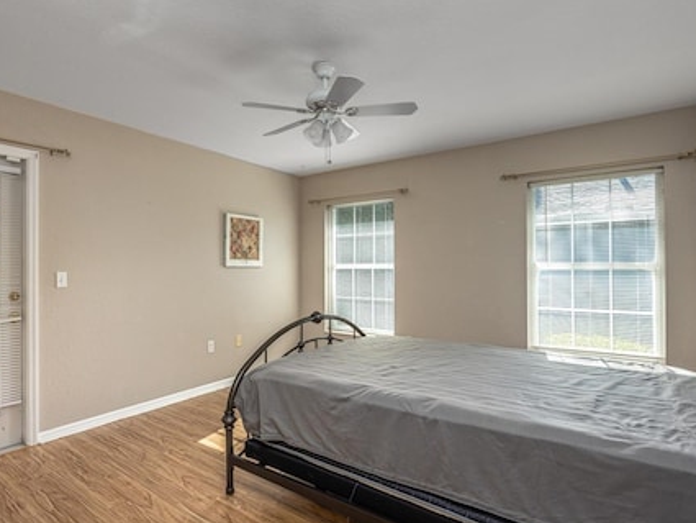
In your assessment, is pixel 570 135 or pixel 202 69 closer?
pixel 202 69

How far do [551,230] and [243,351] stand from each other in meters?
3.42

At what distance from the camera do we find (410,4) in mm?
2001

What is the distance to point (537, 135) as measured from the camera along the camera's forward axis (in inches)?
160

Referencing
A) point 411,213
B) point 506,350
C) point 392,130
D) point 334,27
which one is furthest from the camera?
point 411,213

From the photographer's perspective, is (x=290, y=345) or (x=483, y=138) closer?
(x=483, y=138)

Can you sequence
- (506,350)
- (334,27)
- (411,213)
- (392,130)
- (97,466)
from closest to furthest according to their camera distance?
(334,27)
(97,466)
(506,350)
(392,130)
(411,213)

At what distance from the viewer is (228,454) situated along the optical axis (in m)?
2.28

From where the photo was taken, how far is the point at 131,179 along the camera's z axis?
3.44m

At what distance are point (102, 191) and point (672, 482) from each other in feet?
12.4

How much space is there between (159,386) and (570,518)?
3356 millimetres

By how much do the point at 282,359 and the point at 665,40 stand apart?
2.82 meters

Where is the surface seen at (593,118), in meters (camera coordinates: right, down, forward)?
(2.01, -1.19, 3.74)

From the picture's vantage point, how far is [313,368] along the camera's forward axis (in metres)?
2.32

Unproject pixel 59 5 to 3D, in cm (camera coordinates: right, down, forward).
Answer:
(-139, -123, 180)

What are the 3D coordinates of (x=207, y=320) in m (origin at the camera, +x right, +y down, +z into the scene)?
(-1.53, 0.63, 4.21)

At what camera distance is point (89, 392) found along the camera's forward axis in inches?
122

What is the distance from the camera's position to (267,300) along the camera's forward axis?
16.4 feet

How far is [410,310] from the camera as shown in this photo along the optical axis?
15.4ft

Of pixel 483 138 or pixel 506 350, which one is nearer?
pixel 506 350

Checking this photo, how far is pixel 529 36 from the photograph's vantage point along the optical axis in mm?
2379

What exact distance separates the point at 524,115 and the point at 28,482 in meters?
4.43

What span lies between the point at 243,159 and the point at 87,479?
3.40m
